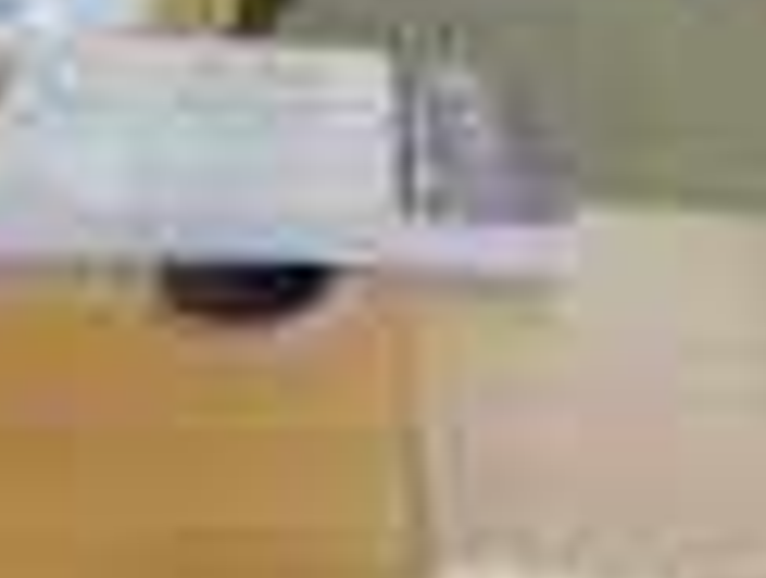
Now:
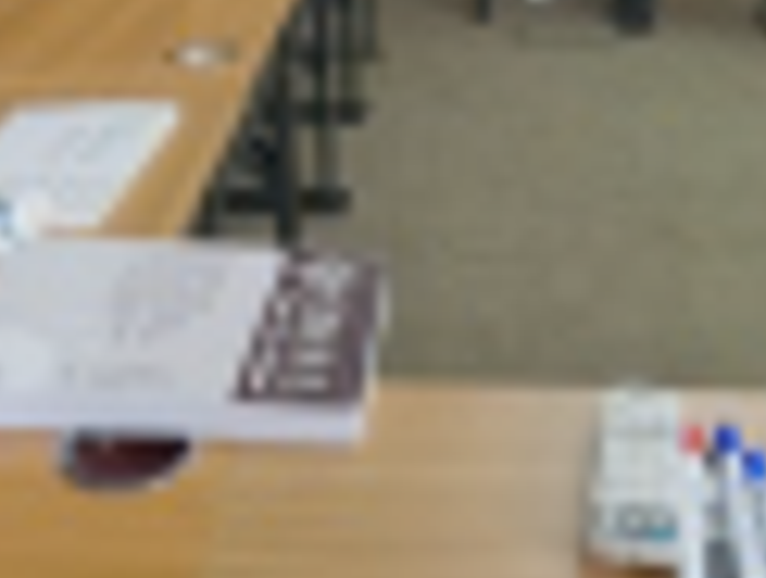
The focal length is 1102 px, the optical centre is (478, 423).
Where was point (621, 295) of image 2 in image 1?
[586, 182]
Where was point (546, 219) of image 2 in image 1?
hidden
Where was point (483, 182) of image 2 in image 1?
hidden
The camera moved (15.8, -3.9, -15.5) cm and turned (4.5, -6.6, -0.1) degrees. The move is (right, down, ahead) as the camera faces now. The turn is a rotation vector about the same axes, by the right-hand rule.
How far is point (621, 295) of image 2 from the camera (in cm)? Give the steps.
In image 1: (586, 182)
Lens distortion: small
Corrected for the turn = (586, 182) rotated by (-4.5, 6.6, 0.1) degrees = (714, 268)
Shift in x = 714 - 621 = 93 px
Pixels from centre = 714 - 478 = 236 px
Depth = (focal length * move right - pixels from centre * move ahead) / shift = (1102 * 15.8 - 236 * (-15.5)) / 93 = (17411.6 - (-3658)) / 93 = 21069.6 / 93 = 226.6 cm
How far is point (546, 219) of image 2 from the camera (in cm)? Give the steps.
In image 1: hidden, so can't triangulate
Estimated depth ≈ 254.5 cm
